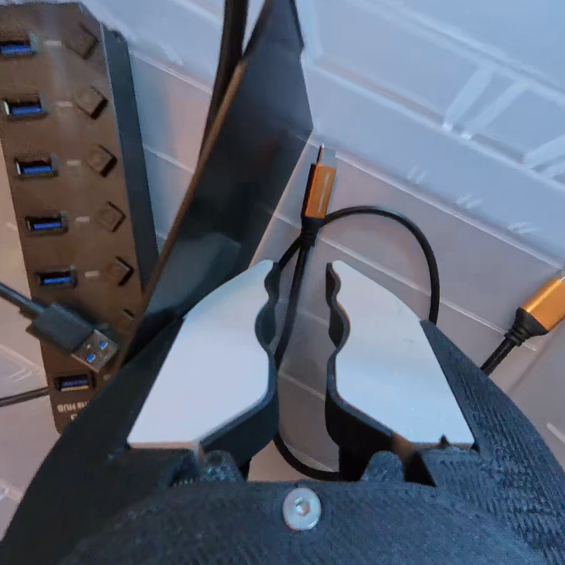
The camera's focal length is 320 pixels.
What's the camera depth reading for the spot at (467, 440)?
[a] 100 millimetres
[b] 61 millimetres
b
Tell me how far into the scene the spot at (62, 207) sits, measured from the camera.
[a] 137 millimetres
[b] 68 millimetres
a
In this picture, how far from the camera is the spot at (72, 85)?
[a] 133 millimetres
[b] 93 millimetres
a
The spot at (439, 306) or the spot at (161, 219), which one's closer?
[a] the spot at (439, 306)
[b] the spot at (161, 219)
a
How far away does the spot at (479, 206) sit from the point where this was shot?
[a] 122 millimetres
[b] 213 millimetres
a
